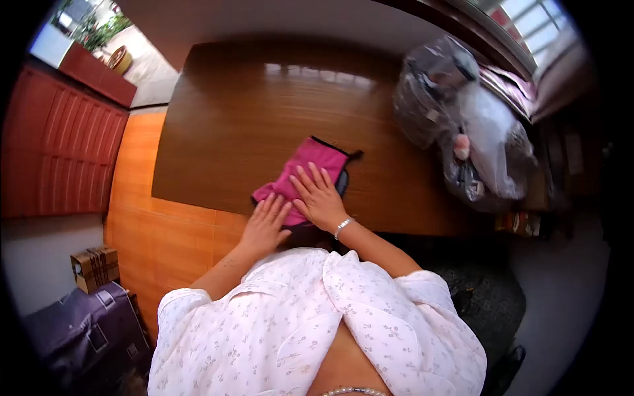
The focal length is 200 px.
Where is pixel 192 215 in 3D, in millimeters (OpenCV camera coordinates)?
(-814, 149, 1267)

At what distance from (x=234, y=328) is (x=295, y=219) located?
0.345m

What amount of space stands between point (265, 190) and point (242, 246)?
5.95 inches

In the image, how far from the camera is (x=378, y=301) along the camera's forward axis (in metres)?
0.216

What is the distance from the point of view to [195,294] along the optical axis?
0.942 ft

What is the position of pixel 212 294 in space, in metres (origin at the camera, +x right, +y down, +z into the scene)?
(-0.187, 0.195, 0.332)

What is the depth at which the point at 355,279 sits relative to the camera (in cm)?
26.7

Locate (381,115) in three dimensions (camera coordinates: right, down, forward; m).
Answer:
(0.212, -0.228, 0.524)

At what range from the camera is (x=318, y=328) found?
0.520ft

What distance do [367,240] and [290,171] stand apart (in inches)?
9.65

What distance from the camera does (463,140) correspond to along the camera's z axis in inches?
16.92

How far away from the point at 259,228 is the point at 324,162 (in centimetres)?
23.1

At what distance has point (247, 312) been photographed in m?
0.201

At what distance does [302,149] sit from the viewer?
0.509m

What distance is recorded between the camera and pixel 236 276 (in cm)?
36.7

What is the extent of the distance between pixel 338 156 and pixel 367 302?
0.386m

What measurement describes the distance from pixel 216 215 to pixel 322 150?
1089 millimetres

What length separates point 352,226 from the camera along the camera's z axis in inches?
17.59
